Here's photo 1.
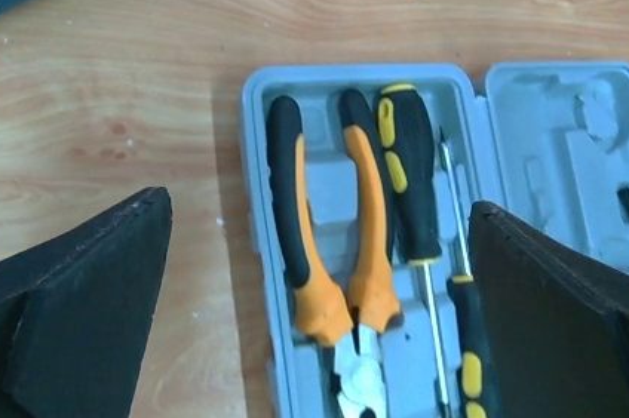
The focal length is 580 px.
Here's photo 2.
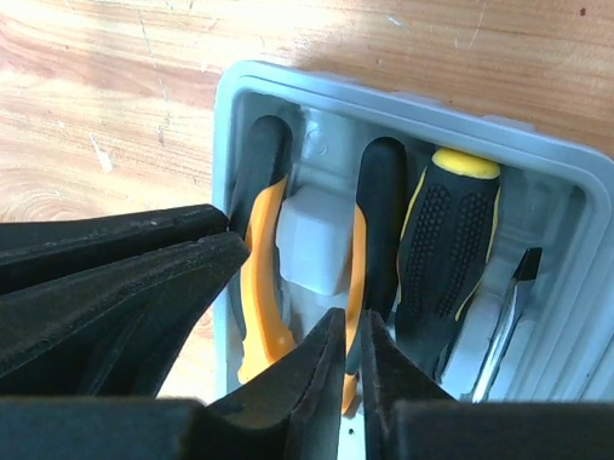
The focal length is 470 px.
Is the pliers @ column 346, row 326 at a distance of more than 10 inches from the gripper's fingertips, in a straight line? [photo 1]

no

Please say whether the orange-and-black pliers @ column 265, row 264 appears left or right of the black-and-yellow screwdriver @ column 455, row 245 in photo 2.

left

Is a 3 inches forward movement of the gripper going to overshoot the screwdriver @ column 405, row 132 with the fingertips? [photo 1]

no

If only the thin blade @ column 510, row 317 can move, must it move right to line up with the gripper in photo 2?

no

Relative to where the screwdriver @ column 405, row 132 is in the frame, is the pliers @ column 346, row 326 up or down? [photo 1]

down

